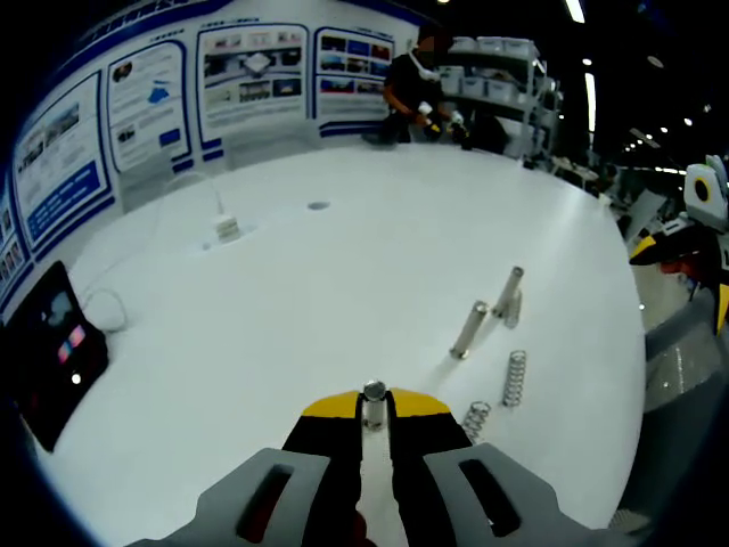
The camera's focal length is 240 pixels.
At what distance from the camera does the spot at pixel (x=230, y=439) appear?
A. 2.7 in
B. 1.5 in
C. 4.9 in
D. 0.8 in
C. 4.9 in
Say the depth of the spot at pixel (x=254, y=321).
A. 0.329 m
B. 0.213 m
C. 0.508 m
B. 0.213 m
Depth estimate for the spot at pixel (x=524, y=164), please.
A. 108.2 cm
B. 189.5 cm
A. 108.2 cm
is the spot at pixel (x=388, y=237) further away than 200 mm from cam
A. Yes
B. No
A. Yes
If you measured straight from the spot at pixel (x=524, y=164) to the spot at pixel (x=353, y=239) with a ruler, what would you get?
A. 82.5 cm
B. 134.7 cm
B. 134.7 cm
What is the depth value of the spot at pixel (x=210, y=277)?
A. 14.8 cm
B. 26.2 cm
B. 26.2 cm
